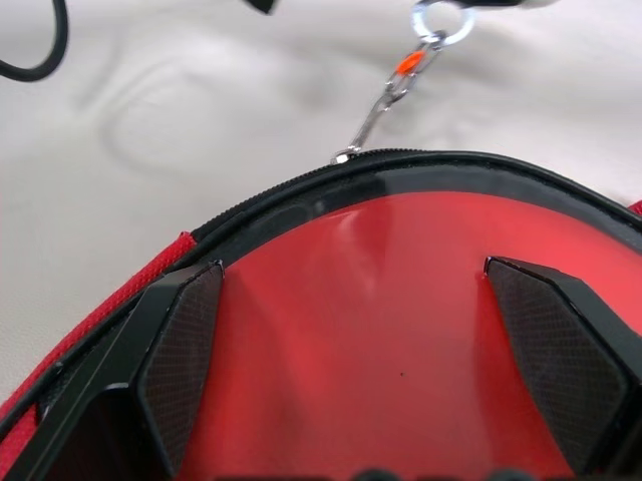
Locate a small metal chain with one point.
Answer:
(386, 95)

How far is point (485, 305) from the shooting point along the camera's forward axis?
10.1 cm

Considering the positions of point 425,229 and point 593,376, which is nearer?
point 593,376

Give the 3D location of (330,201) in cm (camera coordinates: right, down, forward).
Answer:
(0.4, -1.1, 11.3)

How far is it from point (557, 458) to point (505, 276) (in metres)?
0.040

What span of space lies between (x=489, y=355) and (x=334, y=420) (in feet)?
0.131

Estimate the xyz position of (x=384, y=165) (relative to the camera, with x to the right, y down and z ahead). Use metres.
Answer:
(0.021, -0.022, 0.117)

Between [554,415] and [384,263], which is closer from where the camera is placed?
[554,415]

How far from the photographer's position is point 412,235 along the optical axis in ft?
0.363

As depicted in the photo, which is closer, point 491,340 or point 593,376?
point 593,376

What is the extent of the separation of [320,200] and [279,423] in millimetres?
58

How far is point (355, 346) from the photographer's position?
0.094m

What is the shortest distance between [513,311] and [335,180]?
0.186 ft

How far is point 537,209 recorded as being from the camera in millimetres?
119

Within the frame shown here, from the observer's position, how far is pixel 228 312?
0.319ft

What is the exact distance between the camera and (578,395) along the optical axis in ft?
0.222

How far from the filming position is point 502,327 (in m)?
0.098

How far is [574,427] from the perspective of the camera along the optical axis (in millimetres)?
69
